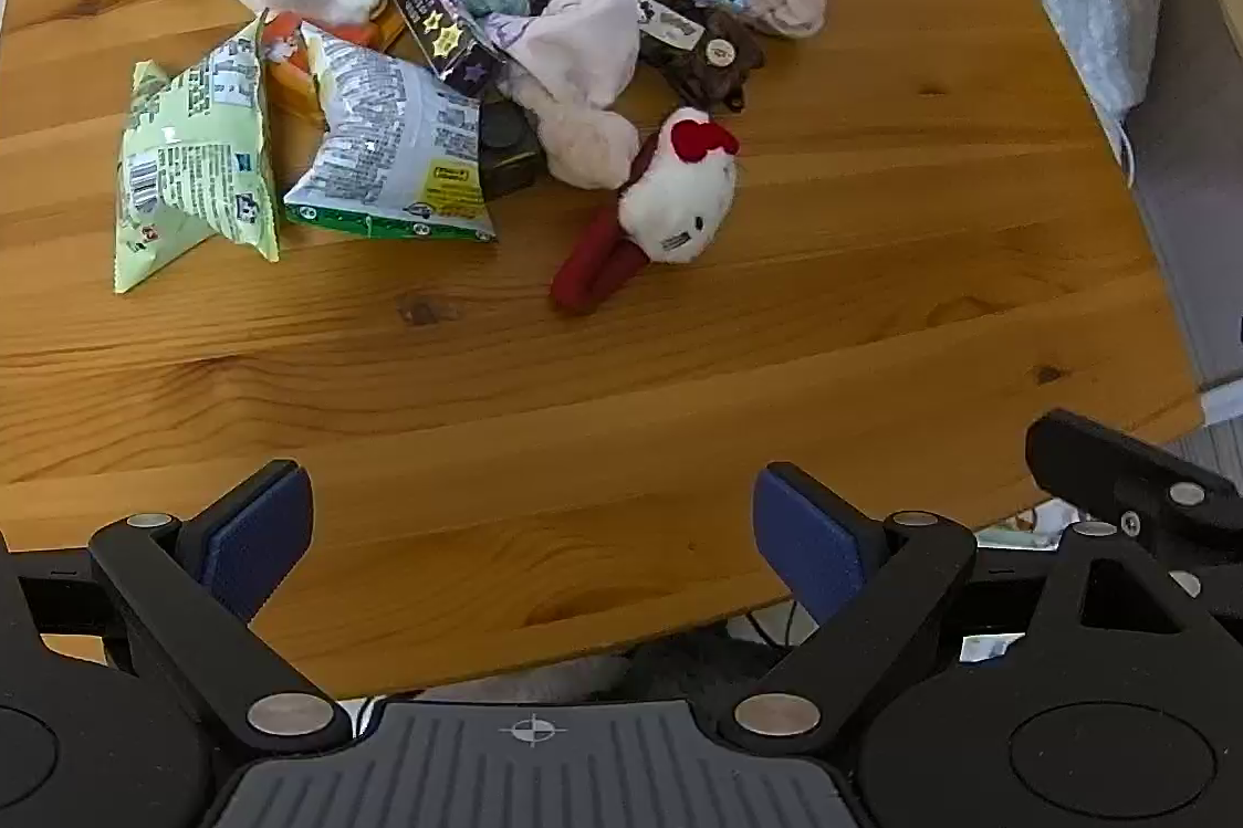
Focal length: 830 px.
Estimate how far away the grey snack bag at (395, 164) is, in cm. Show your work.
True size ≈ 7.9 cm
Edge pixels: (386, 237), (409, 62)
Apparent size = √((409 − 386)² + (237 − 62)²) = 177 px
Depth = focal length × true size ÷ apparent size = 830 × 7.9 ÷ 177 = 37.0 cm
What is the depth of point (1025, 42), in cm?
51.8
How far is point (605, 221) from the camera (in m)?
0.389
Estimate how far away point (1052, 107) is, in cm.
50.1
